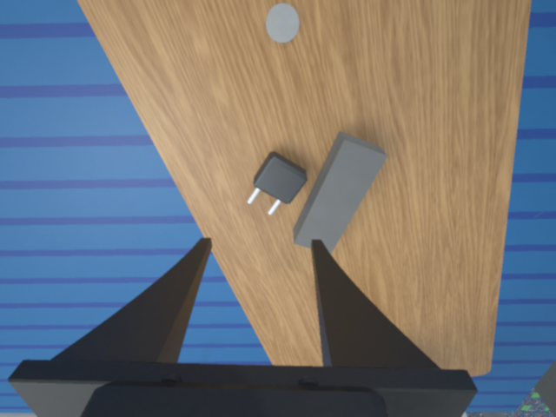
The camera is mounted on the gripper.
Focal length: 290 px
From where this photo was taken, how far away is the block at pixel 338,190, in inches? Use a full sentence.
The block at pixel 338,190 sits 8.4 in from the camera.
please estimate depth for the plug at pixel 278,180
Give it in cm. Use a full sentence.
Seen from the camera, the plug at pixel 278,180 lies at a depth of 21.3 cm.
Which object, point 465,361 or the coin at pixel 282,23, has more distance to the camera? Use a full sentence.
In this photo, of point 465,361 and the coin at pixel 282,23, the more distant one is point 465,361.
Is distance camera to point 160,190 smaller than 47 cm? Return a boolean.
true
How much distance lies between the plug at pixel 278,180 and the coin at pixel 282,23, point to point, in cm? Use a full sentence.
Between the plug at pixel 278,180 and the coin at pixel 282,23, the distance is 9.8 cm.
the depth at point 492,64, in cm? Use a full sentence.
The distance between the lens and point 492,64 is 18.8 cm.
